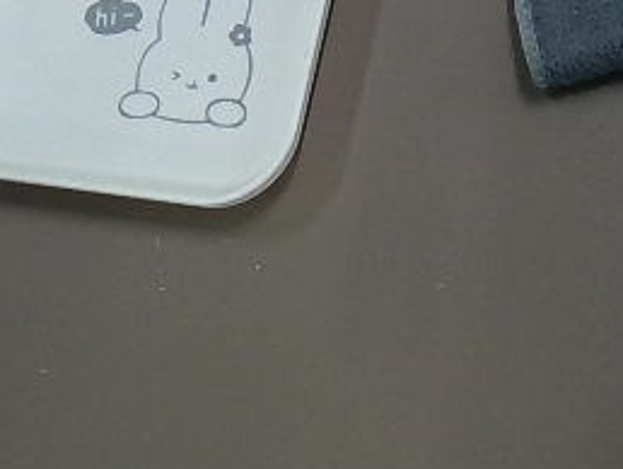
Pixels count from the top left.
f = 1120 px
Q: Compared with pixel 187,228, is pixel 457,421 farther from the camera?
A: no
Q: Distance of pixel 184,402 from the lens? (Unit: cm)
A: The camera is 43.4 centimetres from pixel 184,402.
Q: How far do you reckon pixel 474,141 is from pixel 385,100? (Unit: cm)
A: Roughly 4.1 centimetres in a straight line.
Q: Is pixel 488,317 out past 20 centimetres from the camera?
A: yes
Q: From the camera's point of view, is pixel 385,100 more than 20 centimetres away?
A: yes
